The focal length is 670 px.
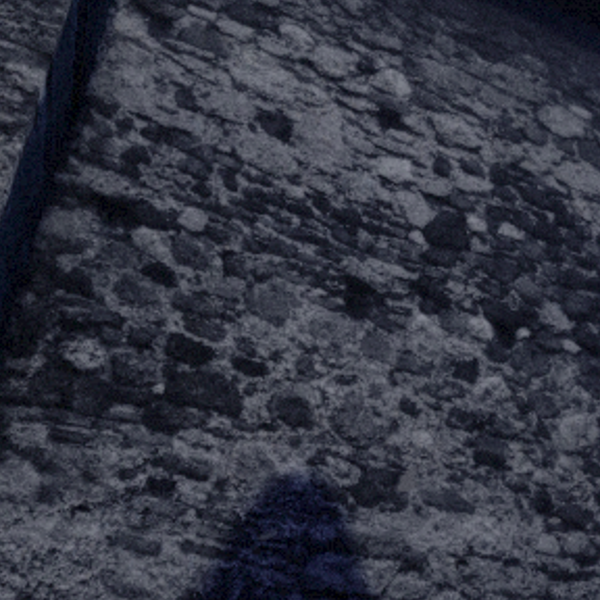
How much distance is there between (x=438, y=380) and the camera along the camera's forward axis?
342cm

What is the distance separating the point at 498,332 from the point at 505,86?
1.66m

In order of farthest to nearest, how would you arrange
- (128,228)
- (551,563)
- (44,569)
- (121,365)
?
(551,563) > (128,228) > (121,365) > (44,569)

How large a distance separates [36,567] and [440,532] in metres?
1.81

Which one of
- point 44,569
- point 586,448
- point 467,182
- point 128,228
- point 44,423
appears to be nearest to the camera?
point 44,569

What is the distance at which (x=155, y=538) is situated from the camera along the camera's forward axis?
2686mm

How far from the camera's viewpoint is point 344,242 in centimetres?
349

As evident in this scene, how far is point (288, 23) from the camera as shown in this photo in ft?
12.5

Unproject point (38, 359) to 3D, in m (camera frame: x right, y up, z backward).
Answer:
(-1.08, -0.25, -2.76)

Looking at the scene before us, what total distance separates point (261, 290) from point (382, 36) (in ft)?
6.04

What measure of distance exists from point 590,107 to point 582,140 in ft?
0.99

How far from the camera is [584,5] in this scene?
476cm

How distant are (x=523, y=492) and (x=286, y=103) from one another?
240 centimetres

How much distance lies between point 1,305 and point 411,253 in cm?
208

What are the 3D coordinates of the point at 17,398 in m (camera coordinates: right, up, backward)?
(-1.14, -0.41, -2.68)

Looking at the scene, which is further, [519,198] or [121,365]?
[519,198]

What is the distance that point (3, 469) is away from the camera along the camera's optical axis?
258cm

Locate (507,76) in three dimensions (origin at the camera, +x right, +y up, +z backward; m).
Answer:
(1.32, 1.41, -4.33)

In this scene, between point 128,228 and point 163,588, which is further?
point 128,228

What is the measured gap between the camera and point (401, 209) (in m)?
3.69

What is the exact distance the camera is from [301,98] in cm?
368

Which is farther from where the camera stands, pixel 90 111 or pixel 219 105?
pixel 219 105

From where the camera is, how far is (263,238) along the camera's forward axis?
10.9ft
